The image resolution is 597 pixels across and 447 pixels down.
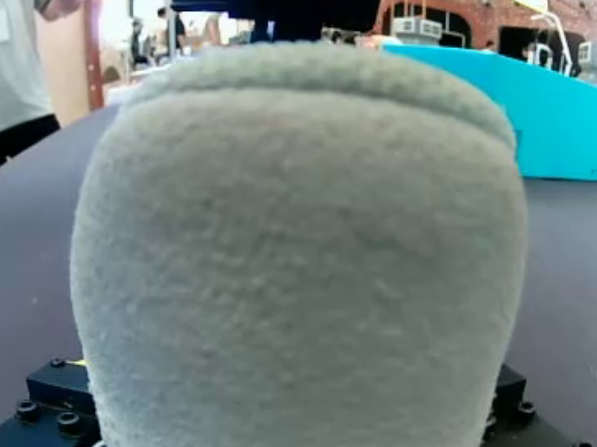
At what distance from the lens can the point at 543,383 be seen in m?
0.122

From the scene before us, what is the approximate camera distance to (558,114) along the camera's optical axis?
0.325 m

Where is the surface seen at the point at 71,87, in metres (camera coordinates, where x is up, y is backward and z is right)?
(1.554, -3.118, -2.570)

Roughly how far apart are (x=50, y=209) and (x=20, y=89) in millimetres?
775

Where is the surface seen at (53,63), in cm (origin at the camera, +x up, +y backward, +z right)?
(172.1, -272.7, -259.3)

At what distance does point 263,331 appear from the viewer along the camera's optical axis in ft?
0.124

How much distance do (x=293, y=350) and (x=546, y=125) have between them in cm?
44.4

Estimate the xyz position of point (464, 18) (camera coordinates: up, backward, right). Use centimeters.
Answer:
(340.7, -460.9, 285.2)

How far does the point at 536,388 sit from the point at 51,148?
0.620m

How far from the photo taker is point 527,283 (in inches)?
7.48

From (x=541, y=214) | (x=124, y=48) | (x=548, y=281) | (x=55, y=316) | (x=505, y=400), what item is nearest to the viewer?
(x=505, y=400)

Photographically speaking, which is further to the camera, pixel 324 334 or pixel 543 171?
pixel 543 171

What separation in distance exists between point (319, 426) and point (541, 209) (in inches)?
13.88

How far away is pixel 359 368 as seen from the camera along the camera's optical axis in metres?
0.038

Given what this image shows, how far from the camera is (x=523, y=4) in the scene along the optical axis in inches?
158.78

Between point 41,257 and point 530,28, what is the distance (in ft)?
20.049

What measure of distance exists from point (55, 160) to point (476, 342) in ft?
1.650

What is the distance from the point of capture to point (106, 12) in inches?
127.27

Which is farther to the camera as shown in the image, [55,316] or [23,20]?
[23,20]

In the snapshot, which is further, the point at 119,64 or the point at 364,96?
the point at 119,64

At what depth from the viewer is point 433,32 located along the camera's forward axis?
14.449ft

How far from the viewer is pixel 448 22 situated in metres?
4.727

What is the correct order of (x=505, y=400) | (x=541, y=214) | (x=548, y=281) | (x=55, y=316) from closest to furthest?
(x=505, y=400) < (x=55, y=316) < (x=548, y=281) < (x=541, y=214)
